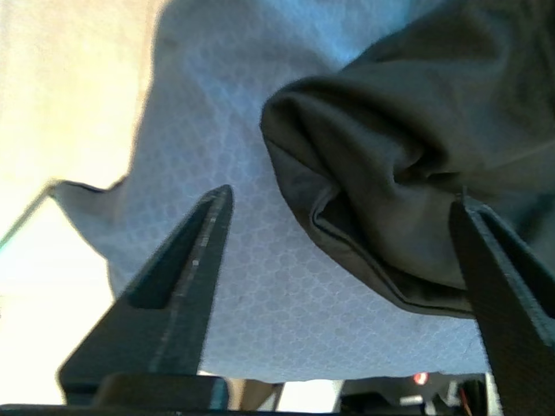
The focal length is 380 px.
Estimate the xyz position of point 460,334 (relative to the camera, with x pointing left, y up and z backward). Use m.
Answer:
(-0.103, -0.071, -0.200)

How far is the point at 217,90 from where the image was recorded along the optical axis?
17.2 centimetres

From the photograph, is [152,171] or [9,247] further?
[9,247]

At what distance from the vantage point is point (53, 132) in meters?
0.662

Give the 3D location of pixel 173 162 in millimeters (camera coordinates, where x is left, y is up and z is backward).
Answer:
(49, 22, -182)

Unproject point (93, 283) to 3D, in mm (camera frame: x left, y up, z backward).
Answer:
(337, -140, -714)

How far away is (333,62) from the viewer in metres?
0.158

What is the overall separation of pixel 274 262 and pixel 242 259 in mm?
15

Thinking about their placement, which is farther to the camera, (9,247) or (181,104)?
(9,247)

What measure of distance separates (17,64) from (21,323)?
0.443 meters

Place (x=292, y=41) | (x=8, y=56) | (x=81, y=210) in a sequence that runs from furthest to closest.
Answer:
(x=8, y=56), (x=81, y=210), (x=292, y=41)

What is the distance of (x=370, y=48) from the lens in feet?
0.480

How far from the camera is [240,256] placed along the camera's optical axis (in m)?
0.178

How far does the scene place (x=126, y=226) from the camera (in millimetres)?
194

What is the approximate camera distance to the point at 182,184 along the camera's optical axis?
18.0cm

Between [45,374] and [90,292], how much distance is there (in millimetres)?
167

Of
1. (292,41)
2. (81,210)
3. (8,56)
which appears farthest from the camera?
(8,56)

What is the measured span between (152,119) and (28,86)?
1.974ft

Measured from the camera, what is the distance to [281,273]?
178mm

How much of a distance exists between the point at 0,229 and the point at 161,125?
0.634m

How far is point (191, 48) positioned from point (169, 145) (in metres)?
0.046

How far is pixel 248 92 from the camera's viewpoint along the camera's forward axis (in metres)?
0.168

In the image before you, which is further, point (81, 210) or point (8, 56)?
point (8, 56)
